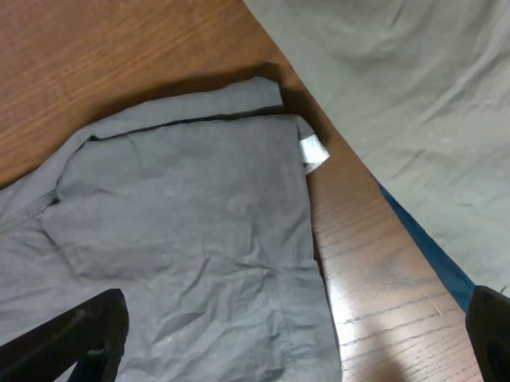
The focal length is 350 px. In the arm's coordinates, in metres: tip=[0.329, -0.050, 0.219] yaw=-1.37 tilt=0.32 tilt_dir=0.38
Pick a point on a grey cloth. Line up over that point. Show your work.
Grey cloth: pixel (159, 212)
Where the gripper would land: (310, 198)
Gap right in the image ≈ -0.148 m
Gap up in the image ≈ -0.017 m
Image right, in the arm's axes = (cos(yaw), sin(yaw)) = (cos(-1.37), sin(-1.37)) = (0.199, -0.980)
Image up, in the arm's axes = (-sin(yaw), cos(yaw)) = (0.980, 0.199)
Move = gap right · image right + gap up · image up = -0.148 · (0.199, -0.980) + (-0.017) · (0.980, 0.199) = (-0.046, 0.142) m
Goal = tip + move = (0.329, -0.050) + (-0.046, 0.142) = (0.283, 0.092) m
Distance to move = √((-0.046)² + 0.142²) = 0.149 m
Already lined up (within 0.02 m)? 0.149 ≥ 0.02, so no
